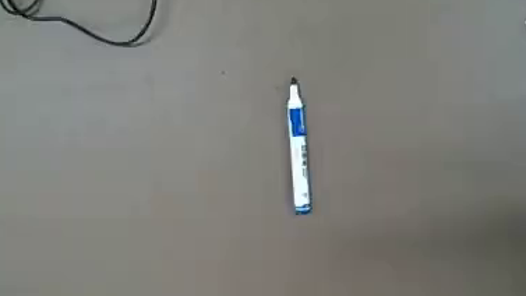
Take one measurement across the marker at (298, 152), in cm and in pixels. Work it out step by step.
Actual size: about 13.6 cm
Edges: (294, 78), (303, 213)
Size in the image = sqrt((303 - 294)^2 + (213 - 78)^2) = 135 px
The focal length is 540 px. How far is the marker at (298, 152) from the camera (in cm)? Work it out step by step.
Depth = focal length * actual size / size in the image = 540 * 13.6 / 135 = 54.4 cm
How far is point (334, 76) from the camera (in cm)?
54.2
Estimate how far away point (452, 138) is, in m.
0.546
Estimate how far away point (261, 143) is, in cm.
55.6
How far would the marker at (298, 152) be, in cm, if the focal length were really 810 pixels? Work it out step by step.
Depth = focal length * actual size / size in the image = 810 * 13.6 / 135 = 81.6 cm
